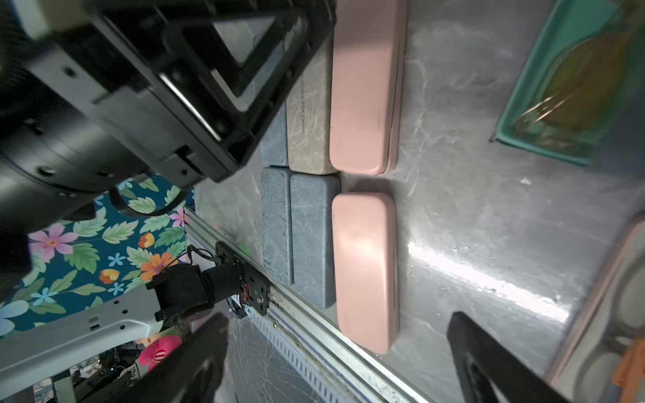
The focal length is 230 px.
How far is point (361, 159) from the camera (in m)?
0.223
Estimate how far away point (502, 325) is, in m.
0.193
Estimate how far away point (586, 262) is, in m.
0.157
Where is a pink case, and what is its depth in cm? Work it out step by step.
Location: (363, 228)
Edges: (362, 193), (367, 348)
Size in pixels = sqrt((367 - 362)^2 + (348 - 193)^2) = 155 px
Physical size ≈ 16.3 cm
Distance = focal length * physical size / size in pixels = 230 * 16.3 / 155 = 24.2 cm
